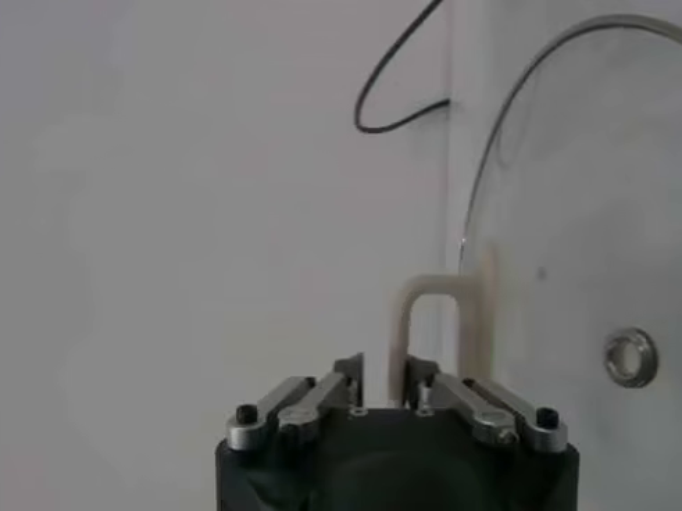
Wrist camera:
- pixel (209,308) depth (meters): 0.55
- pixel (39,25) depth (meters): 0.57
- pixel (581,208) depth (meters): 0.26
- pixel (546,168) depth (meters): 0.30
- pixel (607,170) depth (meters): 0.23
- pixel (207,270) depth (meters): 0.55
